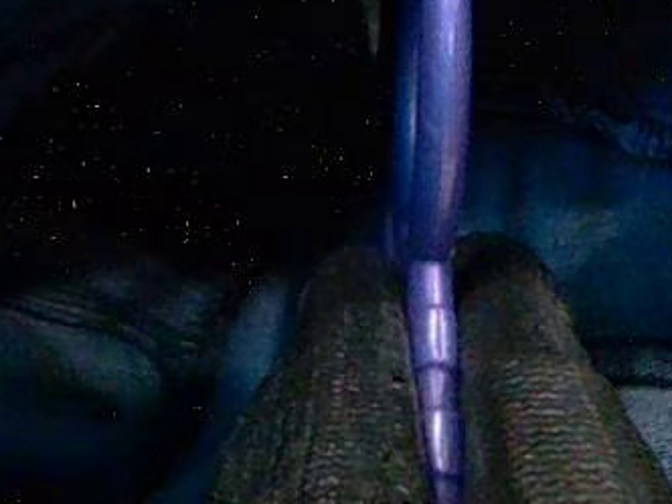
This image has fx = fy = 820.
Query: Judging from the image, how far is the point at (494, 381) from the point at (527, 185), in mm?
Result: About 70 mm apart.
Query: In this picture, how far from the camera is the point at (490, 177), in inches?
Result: It's 5.3 in away.
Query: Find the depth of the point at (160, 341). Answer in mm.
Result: Roughly 146 mm.
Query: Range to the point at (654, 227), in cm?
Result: It's about 12.4 cm away.
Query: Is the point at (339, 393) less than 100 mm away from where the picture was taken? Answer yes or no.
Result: yes
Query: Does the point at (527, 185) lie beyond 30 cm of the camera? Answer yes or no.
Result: no
